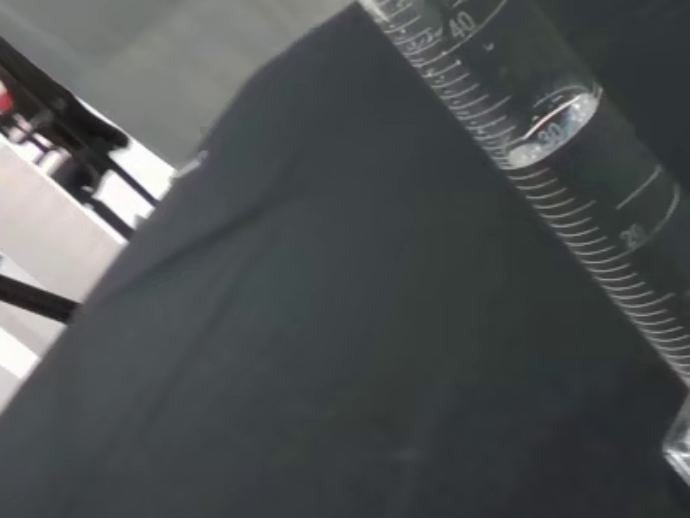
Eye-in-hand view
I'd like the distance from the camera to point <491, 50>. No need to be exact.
19 centimetres
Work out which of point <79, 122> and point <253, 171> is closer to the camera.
point <253, 171>
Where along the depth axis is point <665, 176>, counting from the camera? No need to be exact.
22 centimetres
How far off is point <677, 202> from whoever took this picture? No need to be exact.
22 centimetres
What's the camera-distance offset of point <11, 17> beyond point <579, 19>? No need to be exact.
193 centimetres
